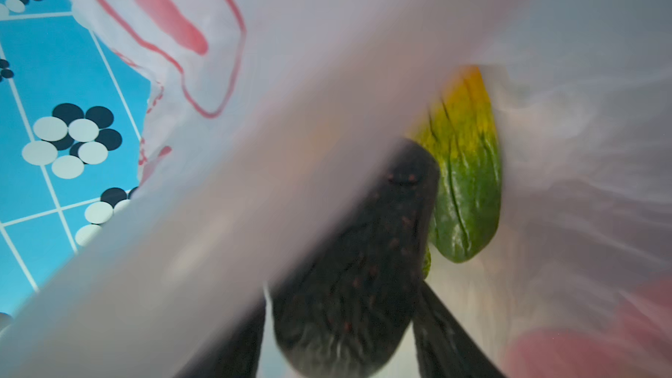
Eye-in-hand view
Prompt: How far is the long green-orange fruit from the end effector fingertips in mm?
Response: The gap is 96mm.

